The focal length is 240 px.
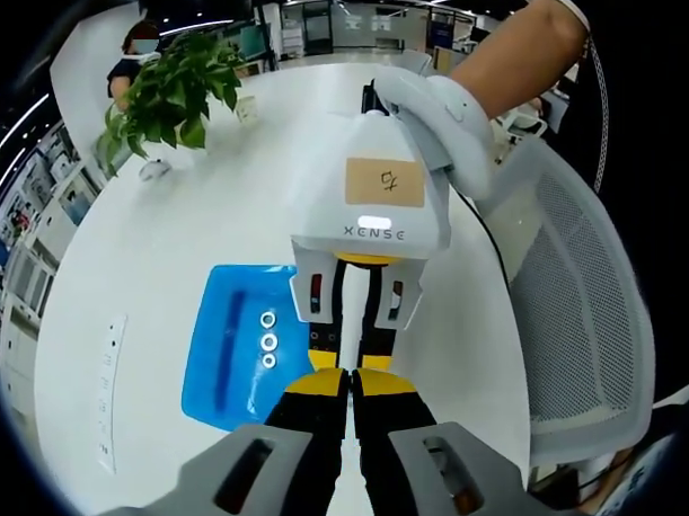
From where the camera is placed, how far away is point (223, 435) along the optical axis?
180 mm

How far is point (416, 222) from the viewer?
0.076 meters

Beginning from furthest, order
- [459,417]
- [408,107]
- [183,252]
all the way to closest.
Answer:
[183,252] → [459,417] → [408,107]

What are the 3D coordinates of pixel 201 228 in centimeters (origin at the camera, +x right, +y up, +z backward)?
(-24.4, 5.1, -35.1)

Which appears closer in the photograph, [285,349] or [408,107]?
[408,107]

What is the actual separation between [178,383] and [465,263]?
0.404 metres

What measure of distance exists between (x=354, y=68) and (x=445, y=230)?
145.0 cm

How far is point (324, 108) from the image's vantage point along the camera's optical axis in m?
0.609

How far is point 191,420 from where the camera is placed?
184 mm

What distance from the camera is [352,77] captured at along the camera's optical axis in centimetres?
88.3

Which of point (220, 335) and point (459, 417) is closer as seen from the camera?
point (459, 417)

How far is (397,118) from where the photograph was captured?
0.077 meters

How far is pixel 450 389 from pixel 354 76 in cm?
122.7

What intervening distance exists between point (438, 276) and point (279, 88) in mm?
1028

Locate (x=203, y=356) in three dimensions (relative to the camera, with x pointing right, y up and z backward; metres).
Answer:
(-0.146, -0.101, -0.200)

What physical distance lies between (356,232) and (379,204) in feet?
0.039

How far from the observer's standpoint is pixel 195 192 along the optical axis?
0.414 metres

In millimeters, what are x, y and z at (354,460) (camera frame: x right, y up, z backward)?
(9, -197, -169)

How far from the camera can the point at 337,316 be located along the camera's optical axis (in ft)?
0.527

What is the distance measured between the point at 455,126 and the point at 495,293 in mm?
268

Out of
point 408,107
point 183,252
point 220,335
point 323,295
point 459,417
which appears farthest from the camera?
point 183,252

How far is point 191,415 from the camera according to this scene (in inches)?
5.82

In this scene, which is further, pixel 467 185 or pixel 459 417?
pixel 459 417
